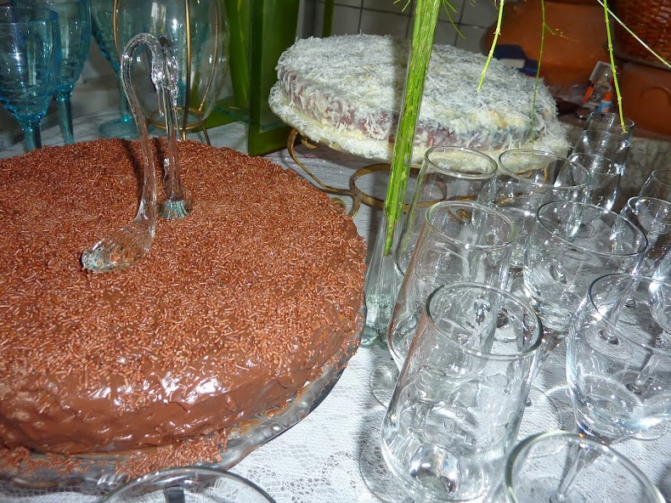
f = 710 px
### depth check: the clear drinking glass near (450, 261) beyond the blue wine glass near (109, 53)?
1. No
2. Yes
1

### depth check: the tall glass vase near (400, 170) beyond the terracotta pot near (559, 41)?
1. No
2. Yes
1

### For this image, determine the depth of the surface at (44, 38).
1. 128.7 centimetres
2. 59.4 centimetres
2

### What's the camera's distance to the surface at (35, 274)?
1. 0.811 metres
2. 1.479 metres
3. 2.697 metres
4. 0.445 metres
4

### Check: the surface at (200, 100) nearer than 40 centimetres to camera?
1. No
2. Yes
1

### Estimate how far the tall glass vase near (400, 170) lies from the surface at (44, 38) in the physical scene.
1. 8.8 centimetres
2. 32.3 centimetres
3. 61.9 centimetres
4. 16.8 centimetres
2

